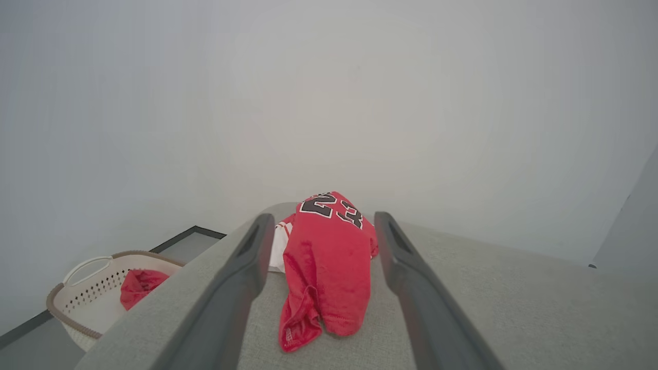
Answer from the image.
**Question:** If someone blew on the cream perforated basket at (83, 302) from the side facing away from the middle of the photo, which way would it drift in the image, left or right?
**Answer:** Right.

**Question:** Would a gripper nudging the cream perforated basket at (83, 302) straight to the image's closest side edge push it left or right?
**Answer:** Left.

